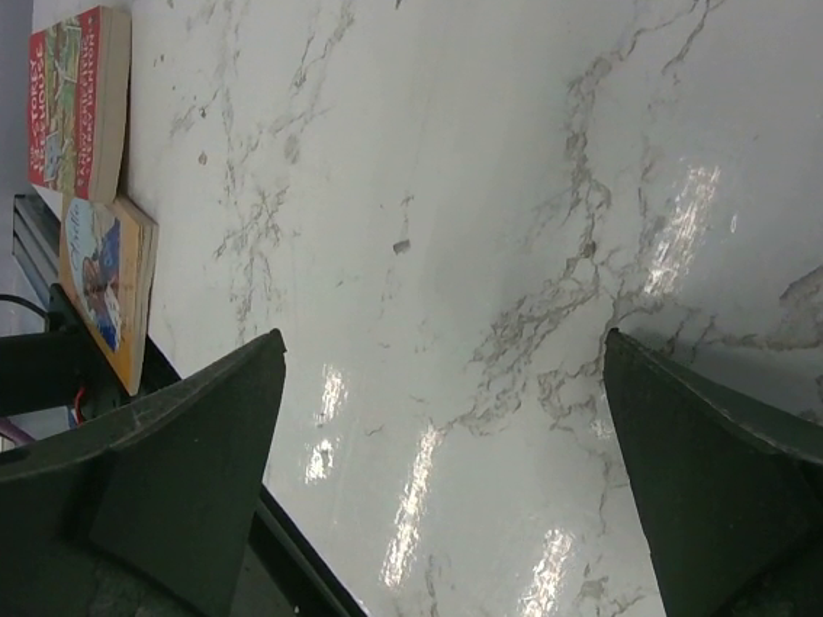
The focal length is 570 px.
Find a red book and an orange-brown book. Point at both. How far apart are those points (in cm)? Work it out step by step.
Red book: pixel (82, 57), depth ≈ 39.6 cm
Orange-brown book: pixel (108, 238), depth ≈ 41.2 cm
Gap in the image plane ≈ 12.8 cm
Depth gap = 41.2 − 39.6 = 1.6 cm
Distance = √(gap in the image plane² + depth gap²) = √(12.8² + 1.6²) = 12.9 cm
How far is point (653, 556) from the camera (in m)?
0.116
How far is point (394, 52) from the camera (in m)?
0.207
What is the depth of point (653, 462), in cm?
11.5
